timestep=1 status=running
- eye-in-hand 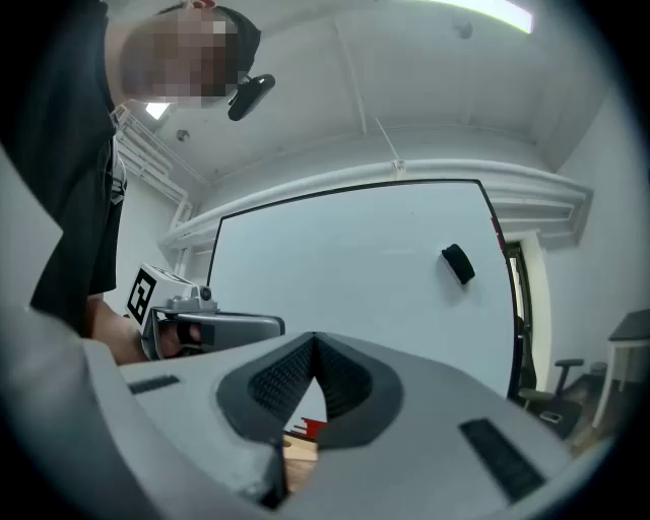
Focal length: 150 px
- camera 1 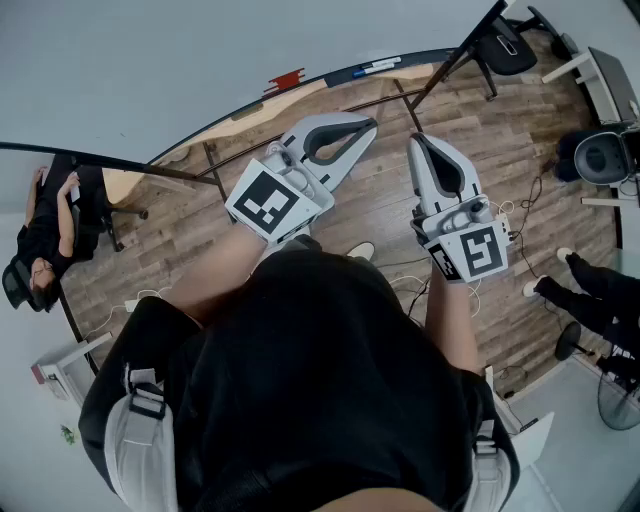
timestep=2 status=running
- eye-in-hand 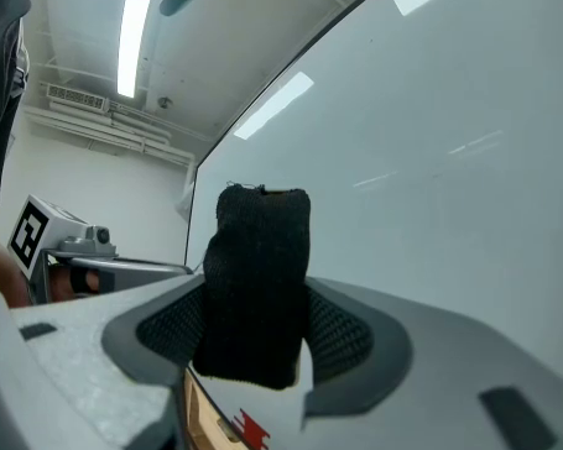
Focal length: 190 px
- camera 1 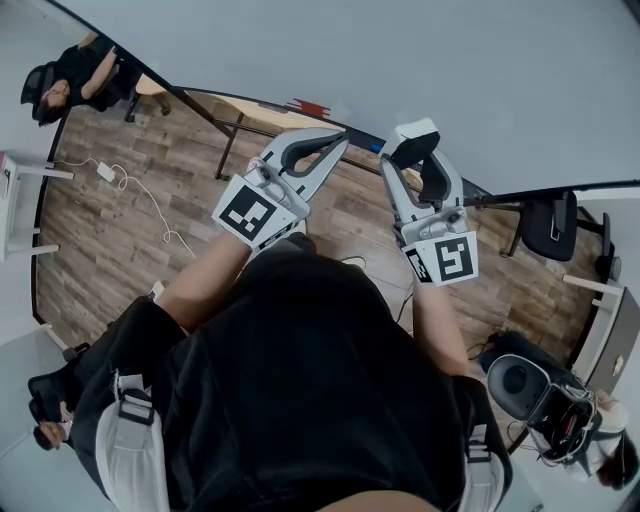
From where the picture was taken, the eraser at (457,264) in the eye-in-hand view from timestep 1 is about 13.5 inches away.
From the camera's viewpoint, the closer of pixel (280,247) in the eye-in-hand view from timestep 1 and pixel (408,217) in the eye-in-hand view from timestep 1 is pixel (408,217) in the eye-in-hand view from timestep 1.
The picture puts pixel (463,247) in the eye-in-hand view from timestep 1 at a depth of 15.3 inches.
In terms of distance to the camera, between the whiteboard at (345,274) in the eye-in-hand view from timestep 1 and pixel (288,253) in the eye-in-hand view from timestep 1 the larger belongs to pixel (288,253) in the eye-in-hand view from timestep 1.
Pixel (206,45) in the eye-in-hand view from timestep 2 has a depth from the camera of 49.5 inches.
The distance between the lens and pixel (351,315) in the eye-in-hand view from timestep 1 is 17.1 inches.
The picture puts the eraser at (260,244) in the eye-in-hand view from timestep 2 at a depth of 4.1 inches.
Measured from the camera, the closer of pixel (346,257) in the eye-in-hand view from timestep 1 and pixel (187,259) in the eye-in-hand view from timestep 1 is pixel (346,257) in the eye-in-hand view from timestep 1.
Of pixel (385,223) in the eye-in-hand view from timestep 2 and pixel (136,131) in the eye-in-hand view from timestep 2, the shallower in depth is pixel (385,223) in the eye-in-hand view from timestep 2.
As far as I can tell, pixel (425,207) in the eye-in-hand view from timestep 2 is 6.8 inches from the camera.
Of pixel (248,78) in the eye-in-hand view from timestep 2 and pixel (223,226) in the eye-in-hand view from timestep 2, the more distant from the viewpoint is pixel (248,78) in the eye-in-hand view from timestep 2.
